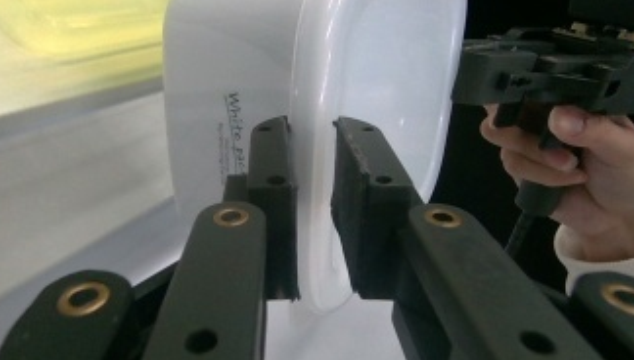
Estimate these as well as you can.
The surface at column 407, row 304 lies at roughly 8.3 centimeters from the camera.
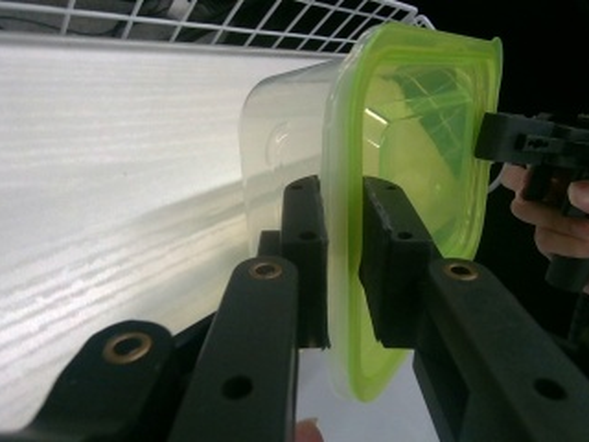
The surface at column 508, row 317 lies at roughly 6.2 centimeters from the camera.
